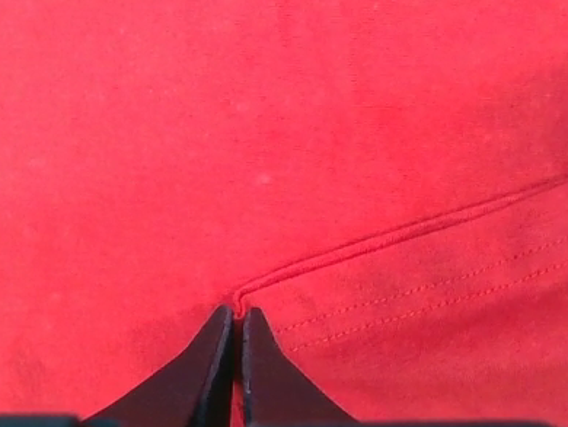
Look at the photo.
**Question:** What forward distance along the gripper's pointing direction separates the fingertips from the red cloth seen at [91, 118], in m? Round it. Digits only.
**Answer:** 0.05

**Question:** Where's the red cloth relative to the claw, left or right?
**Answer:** left

